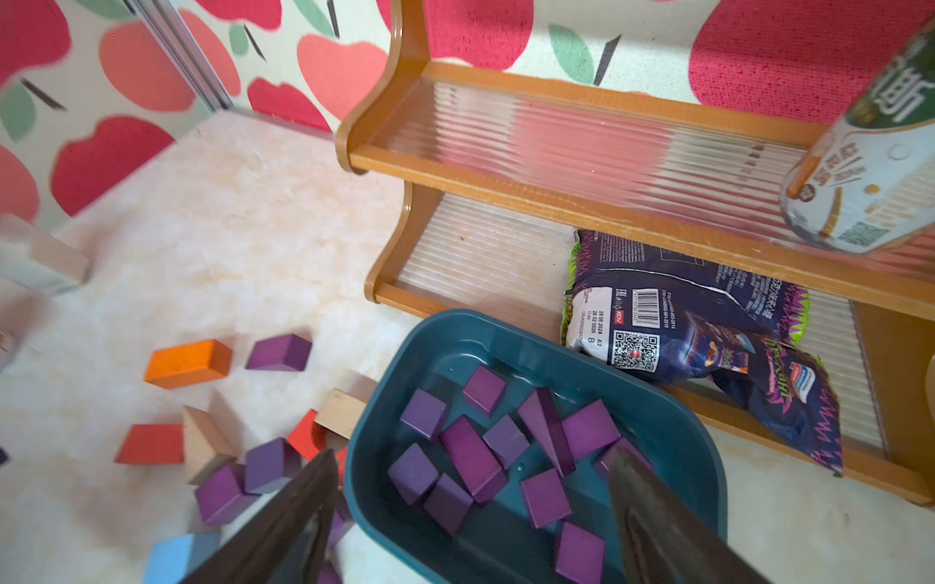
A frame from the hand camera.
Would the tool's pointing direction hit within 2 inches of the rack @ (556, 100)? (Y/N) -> N
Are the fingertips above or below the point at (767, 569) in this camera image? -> In the camera image, the fingertips are above the point at (767, 569).
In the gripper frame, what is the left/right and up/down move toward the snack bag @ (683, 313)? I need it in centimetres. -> Shift 16.6 centimetres to the right and 4.9 centimetres down.
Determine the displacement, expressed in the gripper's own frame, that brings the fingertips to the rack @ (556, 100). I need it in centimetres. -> Measured from the fingertips in gripper coordinates, the rack @ (556, 100) lies 7.4 centimetres to the right, 9.1 centimetres up and 26.4 centimetres forward.
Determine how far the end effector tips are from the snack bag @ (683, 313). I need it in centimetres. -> Distance is 23.5 centimetres.
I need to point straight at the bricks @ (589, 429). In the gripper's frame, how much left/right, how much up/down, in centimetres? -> To line the gripper up with the bricks @ (589, 429) in its own frame, it should move 9.6 centimetres to the right and 13.2 centimetres down.
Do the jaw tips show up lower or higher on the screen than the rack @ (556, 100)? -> The jaw tips are lower in the shot.
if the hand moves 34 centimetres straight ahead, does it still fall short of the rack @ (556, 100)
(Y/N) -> N
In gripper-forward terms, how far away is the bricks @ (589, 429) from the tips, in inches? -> Roughly 5.0 inches ahead of the tips.
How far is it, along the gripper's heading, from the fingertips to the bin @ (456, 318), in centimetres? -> 18.1 centimetres along the approach axis.
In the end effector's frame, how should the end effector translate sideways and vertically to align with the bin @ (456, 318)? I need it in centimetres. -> To line the gripper up with the bin @ (456, 318) in its own frame, it should move 1.3 centimetres to the left and 6.8 centimetres down.
